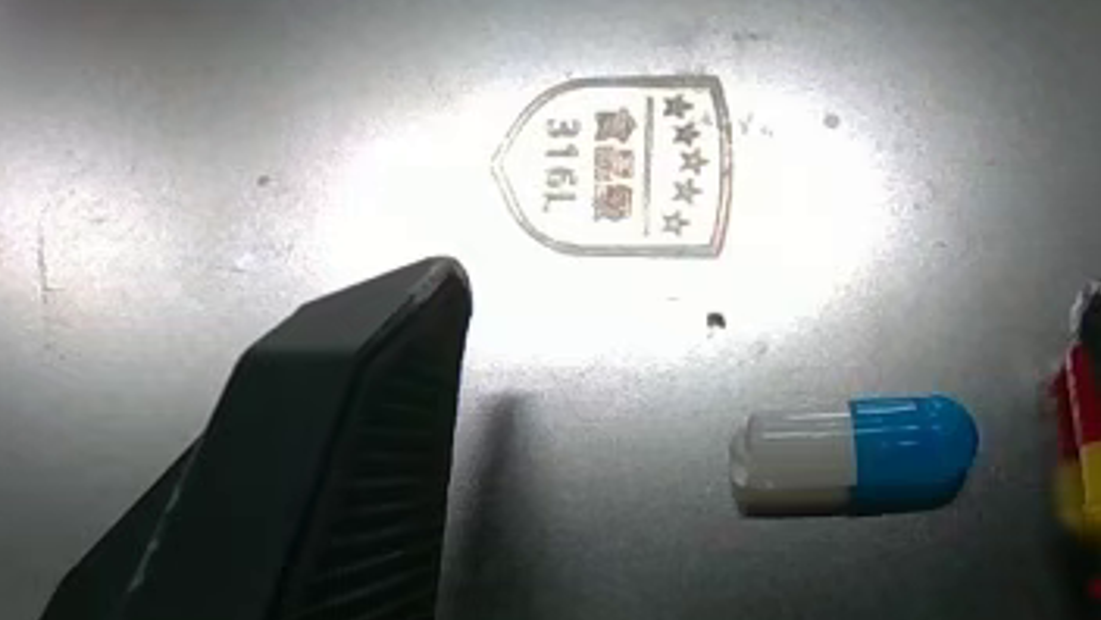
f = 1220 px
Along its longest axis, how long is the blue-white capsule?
2.2 cm
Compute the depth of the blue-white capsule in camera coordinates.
11.0 cm
